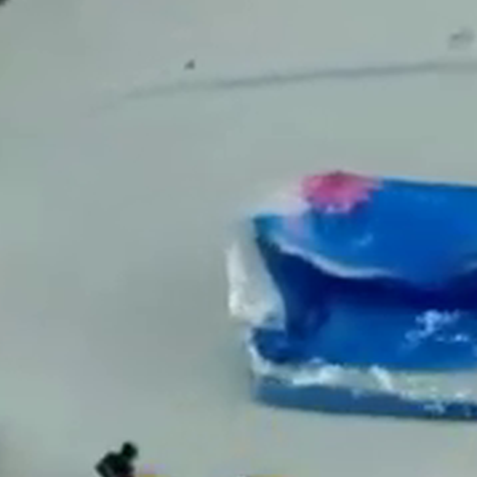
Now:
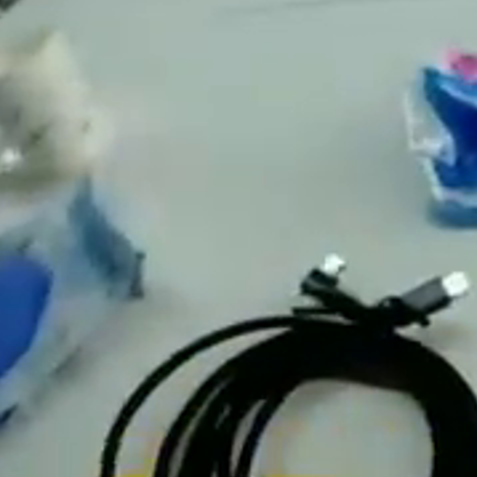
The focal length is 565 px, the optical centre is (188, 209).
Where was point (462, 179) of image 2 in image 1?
[292, 348]
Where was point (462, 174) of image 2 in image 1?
[294, 340]
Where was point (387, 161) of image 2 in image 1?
[225, 310]
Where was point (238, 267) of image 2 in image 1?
[57, 425]
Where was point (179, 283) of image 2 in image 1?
[3, 437]
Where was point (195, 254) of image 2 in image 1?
[24, 403]
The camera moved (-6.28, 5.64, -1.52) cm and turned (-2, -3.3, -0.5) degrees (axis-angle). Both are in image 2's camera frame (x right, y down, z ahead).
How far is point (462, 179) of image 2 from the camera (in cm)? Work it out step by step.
In image 1: (292, 348)
Lens distortion: too large to triangulate
Estimated depth ≈ 20.8 cm
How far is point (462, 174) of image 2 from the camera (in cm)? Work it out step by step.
In image 1: (294, 340)
Lens distortion: too large to triangulate
Estimated depth ≈ 21.0 cm
